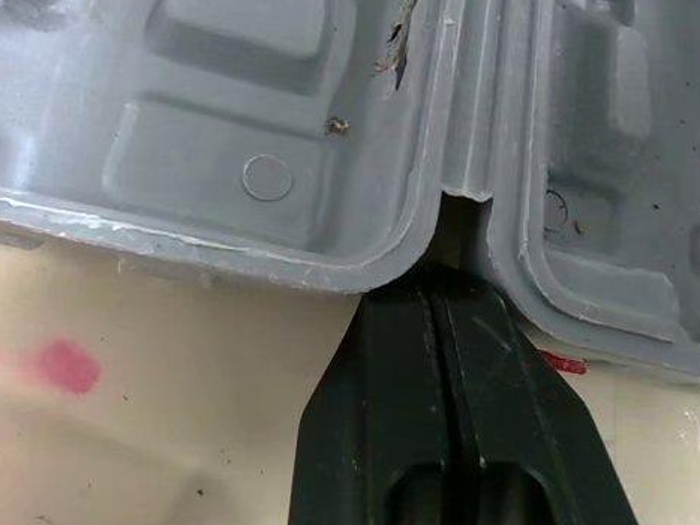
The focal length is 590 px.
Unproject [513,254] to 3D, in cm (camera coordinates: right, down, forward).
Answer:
(2.2, -0.1, 7.8)

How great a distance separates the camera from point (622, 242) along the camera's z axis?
0.110m

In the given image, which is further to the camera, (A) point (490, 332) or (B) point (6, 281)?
(B) point (6, 281)

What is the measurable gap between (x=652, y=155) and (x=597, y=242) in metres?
0.020

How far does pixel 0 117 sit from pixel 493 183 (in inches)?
3.04

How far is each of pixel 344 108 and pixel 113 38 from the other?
0.137 ft

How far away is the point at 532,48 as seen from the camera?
8.6 centimetres

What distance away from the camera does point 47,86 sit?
97 millimetres

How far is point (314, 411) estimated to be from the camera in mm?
66

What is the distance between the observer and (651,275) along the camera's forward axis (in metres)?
0.087

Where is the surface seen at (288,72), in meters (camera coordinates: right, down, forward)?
(-0.011, -0.034, 0.103)

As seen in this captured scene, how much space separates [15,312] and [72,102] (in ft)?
0.117

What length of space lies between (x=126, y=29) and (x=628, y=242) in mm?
99

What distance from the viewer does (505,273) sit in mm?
77

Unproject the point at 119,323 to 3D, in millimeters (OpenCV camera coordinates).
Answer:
(-38, 10, 99)

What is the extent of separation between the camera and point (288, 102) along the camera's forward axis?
103 mm

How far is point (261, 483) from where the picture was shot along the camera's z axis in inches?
3.74

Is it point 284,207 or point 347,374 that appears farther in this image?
point 284,207

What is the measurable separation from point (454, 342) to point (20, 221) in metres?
0.056

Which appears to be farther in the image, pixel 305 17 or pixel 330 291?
pixel 305 17

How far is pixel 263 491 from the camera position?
95 millimetres
